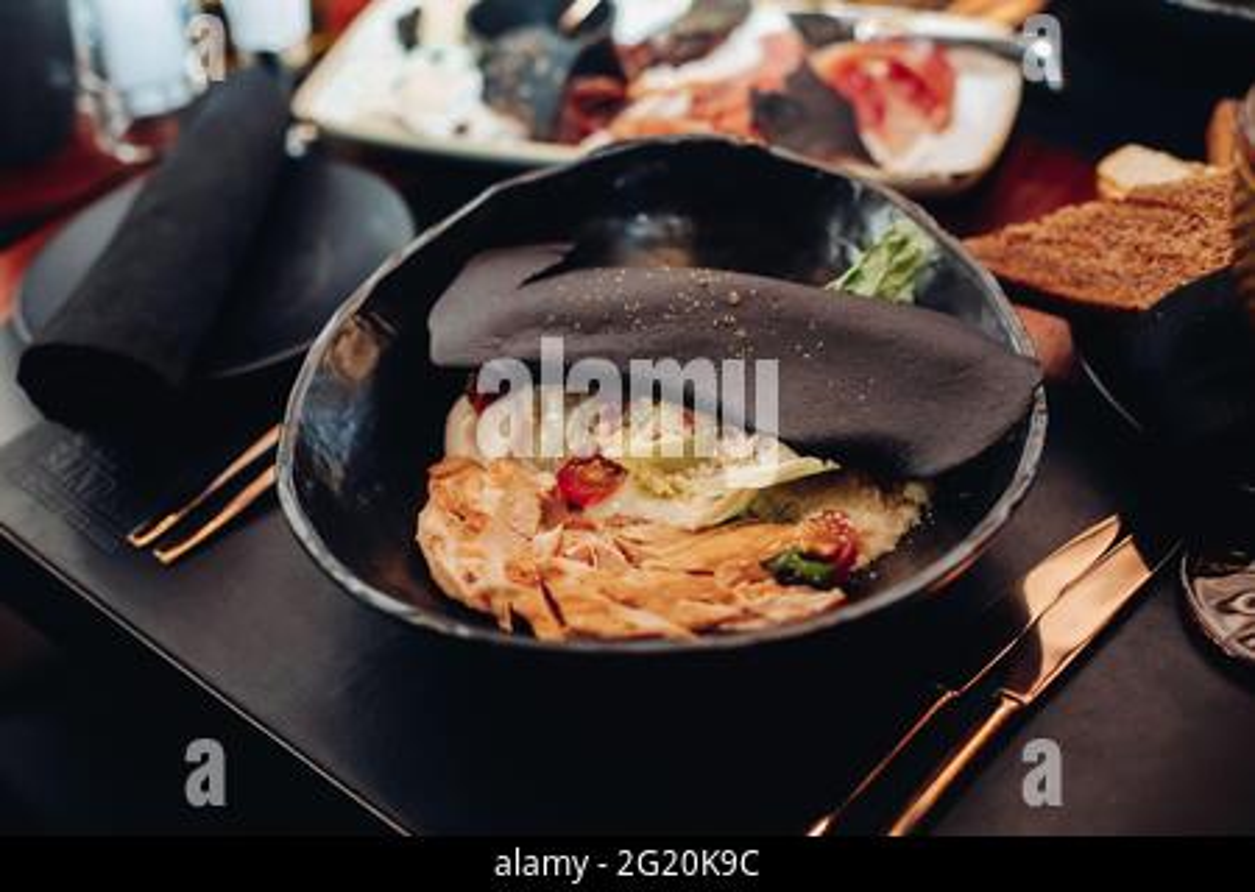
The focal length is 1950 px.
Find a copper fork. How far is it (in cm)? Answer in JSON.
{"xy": [221, 517], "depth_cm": 63.6}
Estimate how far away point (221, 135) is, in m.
0.730
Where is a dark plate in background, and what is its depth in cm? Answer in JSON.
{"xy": [274, 274], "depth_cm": 70.7}
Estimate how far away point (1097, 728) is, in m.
0.559
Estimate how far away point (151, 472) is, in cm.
65.6
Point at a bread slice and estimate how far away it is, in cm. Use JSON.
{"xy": [1119, 243], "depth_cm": 66.6}
